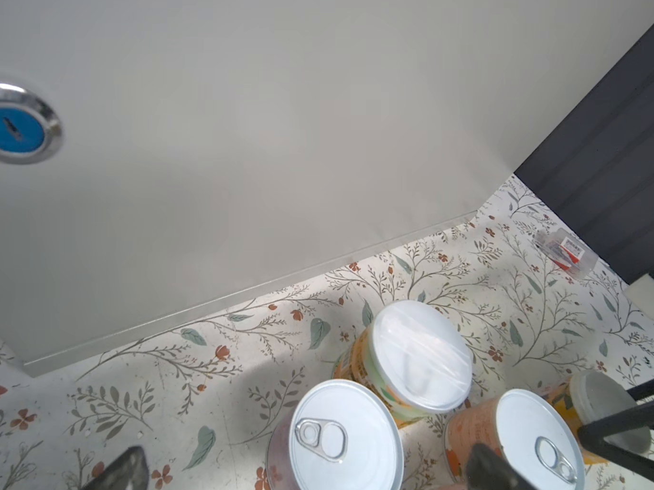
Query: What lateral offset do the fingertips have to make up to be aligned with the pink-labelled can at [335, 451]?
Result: 0.02 meters right
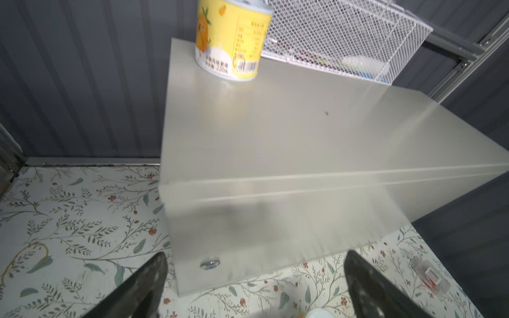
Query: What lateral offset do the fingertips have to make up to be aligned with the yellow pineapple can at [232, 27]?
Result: 0.02 meters left
